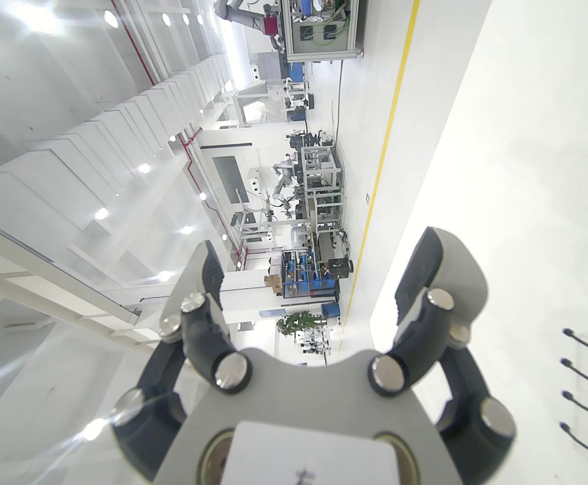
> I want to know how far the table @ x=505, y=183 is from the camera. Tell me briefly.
Roughly 23 cm from the viewpoint.
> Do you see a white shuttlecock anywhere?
Nope
